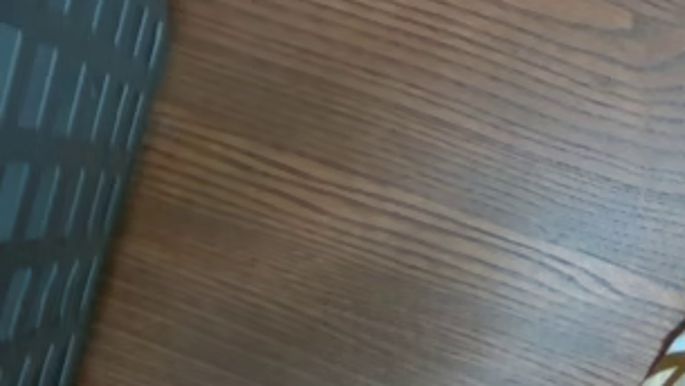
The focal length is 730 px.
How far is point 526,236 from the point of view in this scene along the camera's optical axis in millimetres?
360

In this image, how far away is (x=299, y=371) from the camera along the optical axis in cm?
37.4

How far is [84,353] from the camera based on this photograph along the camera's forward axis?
1.274 feet

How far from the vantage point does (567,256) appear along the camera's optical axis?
1.171 ft

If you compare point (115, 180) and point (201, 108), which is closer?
point (115, 180)

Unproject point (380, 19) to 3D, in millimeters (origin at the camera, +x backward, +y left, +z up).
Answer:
(-376, -21, 86)

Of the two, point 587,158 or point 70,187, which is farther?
point 587,158

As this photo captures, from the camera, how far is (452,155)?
0.37 metres

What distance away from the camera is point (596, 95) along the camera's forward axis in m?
0.36

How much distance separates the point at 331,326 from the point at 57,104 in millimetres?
166

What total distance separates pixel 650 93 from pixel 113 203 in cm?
26.7

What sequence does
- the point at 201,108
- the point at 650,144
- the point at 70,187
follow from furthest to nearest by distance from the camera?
1. the point at 201,108
2. the point at 650,144
3. the point at 70,187

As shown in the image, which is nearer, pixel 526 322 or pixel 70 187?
pixel 70 187

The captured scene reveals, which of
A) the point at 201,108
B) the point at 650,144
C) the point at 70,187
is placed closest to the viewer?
the point at 70,187

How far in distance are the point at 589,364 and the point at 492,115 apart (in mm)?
136

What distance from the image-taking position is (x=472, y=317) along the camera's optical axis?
0.36 m

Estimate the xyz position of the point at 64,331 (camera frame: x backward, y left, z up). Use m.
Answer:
(-0.349, 0.123, -0.063)

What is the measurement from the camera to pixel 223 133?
0.38 metres

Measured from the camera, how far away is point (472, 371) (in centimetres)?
36.1

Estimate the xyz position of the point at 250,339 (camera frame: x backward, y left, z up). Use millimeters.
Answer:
(-378, 45, -75)

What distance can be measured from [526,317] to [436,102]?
4.64 inches

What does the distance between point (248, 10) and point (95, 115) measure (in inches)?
4.20

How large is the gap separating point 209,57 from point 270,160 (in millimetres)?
59
